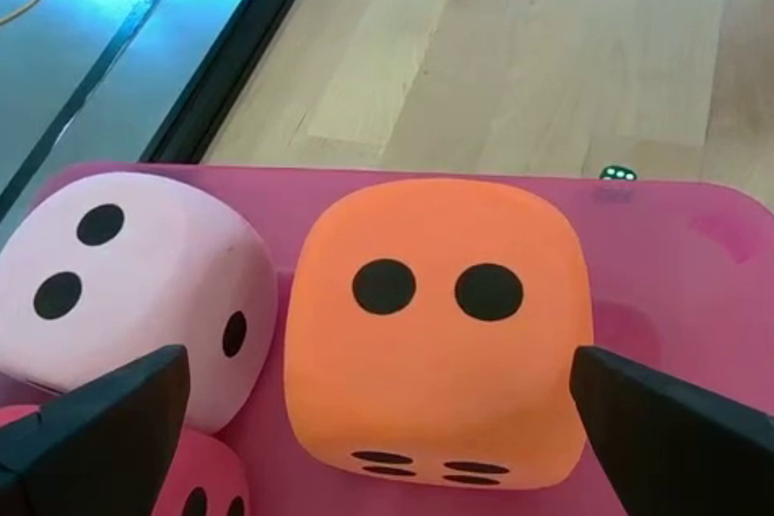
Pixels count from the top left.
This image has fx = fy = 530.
- If the orange die @ [438, 352] tows the red die @ [192, 498] behind it, which way is the pair heading in the image, left or right?
- right
- From the camera's point of view, which way should the gripper move to reach the pink die @ [117, 293], right or left?
- left
- To nest the orange die @ [438, 352] onto the red die @ [192, 498], which horizontal direction must the orange die @ [438, 352] move as the camera sees it: left or right?
- left
